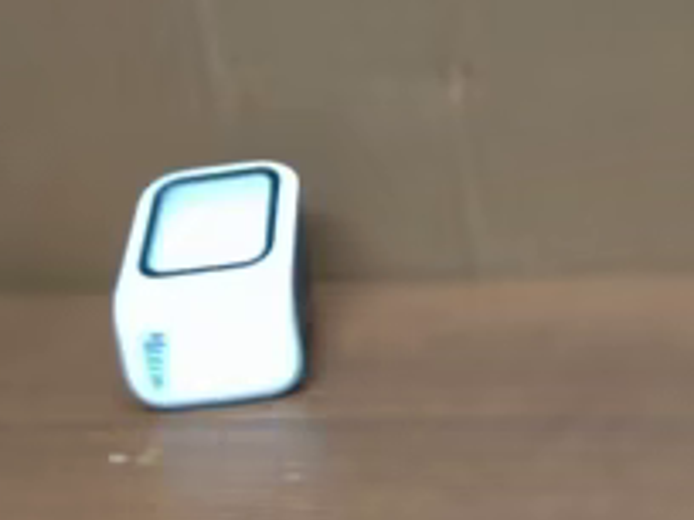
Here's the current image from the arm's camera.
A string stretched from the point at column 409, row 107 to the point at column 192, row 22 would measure 139 mm.
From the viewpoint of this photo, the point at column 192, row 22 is 660 mm away.
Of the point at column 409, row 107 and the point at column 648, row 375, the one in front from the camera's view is the point at column 648, row 375.
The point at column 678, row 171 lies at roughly 600 mm from the camera.
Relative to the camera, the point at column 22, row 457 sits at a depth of 553 mm.
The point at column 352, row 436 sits 513 mm from the camera.
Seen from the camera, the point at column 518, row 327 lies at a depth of 588 mm.
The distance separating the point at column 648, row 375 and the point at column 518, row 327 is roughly 89 mm.
